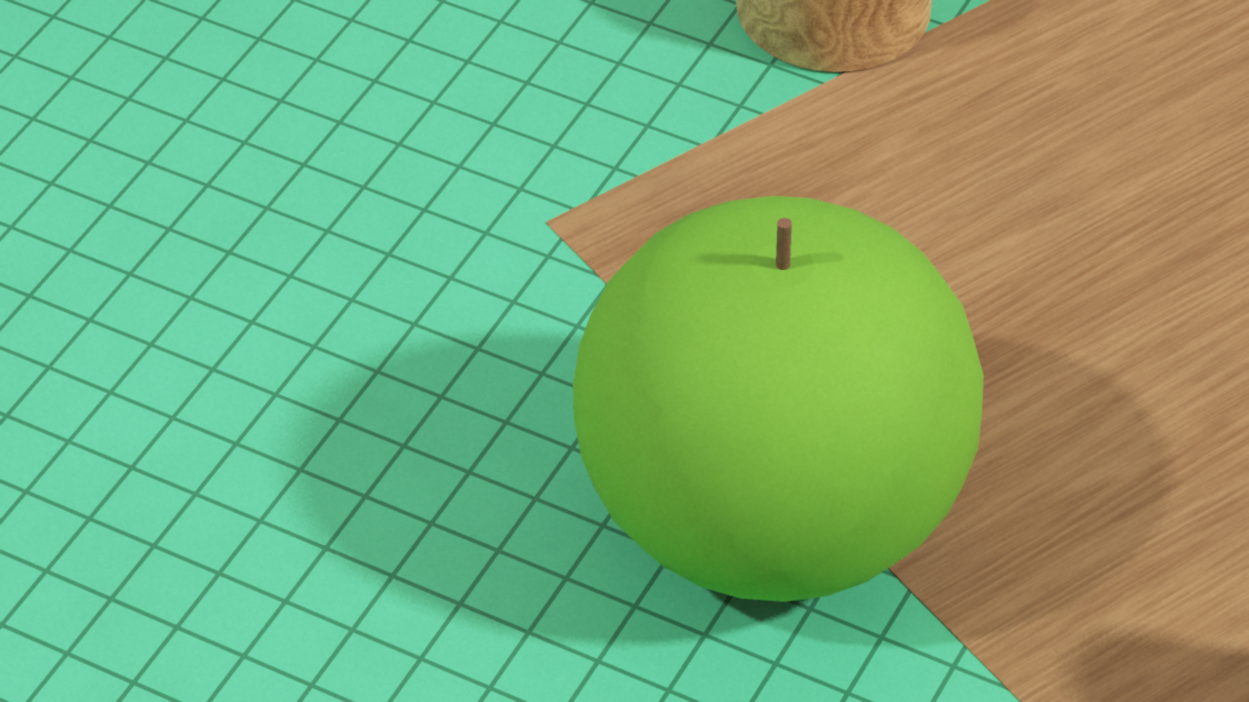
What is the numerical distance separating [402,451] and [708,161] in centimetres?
9.8

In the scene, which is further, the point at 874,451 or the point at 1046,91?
the point at 1046,91

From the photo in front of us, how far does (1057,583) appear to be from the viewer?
641 mm

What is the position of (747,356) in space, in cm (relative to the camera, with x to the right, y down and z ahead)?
(2.1, 0.1, 59.3)

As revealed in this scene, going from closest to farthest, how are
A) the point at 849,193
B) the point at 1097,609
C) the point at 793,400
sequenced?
the point at 793,400 < the point at 1097,609 < the point at 849,193

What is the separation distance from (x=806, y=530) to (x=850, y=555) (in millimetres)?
11

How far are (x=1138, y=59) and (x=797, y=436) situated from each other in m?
0.182

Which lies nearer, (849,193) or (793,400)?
(793,400)

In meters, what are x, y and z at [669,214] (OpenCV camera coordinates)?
(0.009, -0.027, 0.706)

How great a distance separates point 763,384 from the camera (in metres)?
0.591

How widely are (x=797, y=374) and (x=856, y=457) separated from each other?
0.017 m

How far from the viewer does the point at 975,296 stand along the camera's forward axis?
2.264 feet

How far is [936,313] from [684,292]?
4.4 cm

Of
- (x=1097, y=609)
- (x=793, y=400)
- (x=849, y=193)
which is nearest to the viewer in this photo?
(x=793, y=400)

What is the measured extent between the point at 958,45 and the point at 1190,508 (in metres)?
0.133

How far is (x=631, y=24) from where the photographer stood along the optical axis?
0.746 meters

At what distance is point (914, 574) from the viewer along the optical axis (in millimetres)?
642

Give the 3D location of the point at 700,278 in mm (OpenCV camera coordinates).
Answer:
(13, -12, 603)

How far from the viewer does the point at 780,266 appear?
60.1 cm

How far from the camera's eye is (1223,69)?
735 millimetres

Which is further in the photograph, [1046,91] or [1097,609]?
[1046,91]

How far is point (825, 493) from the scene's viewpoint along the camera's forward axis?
59.5 centimetres

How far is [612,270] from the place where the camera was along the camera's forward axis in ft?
2.282
